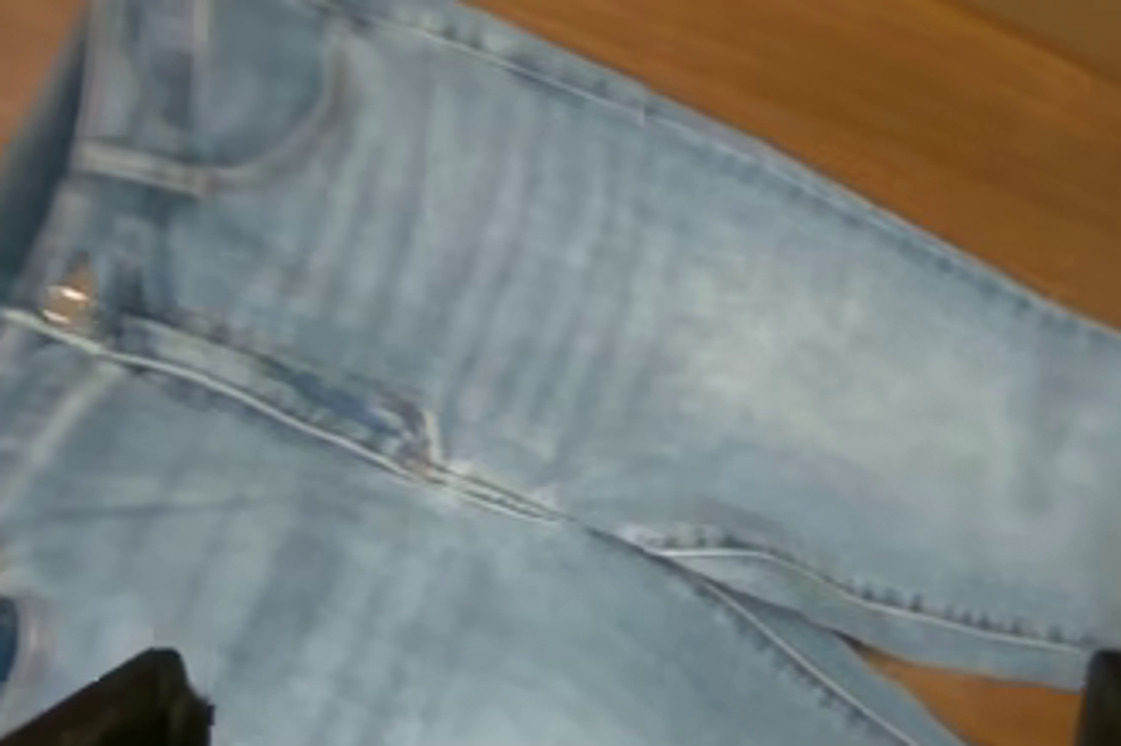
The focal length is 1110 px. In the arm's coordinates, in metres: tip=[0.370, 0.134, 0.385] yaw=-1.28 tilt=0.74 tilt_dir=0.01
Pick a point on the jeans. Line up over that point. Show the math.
Jeans: at (577, 386)
Going straight down, the gripper lands at: (410, 615)
Offset right in the image ≈ 0.069 m
Offset up in the image ≈ 0.104 m
Image right, in the arm's axes = (cos(yaw), sin(yaw)) = (cos(-1.28), sin(-1.28)) = (0.287, -0.958)
Image up, in the arm's axes = (-sin(yaw), cos(yaw)) = (0.958, 0.287)
Move = offset right · image right + offset up · image up = 0.069 · (0.287, -0.958) + 0.104 · (0.958, 0.287) = (0.119, -0.036) m
Target = tip + move = (0.370, 0.134) + (0.119, -0.036) = (0.489, 0.098) m
Distance to move = √(0.119² + (-0.036)²) = 0.124 m
Lined up before moving (within 0.02 m)? 0.124 ≥ 0.02, so no
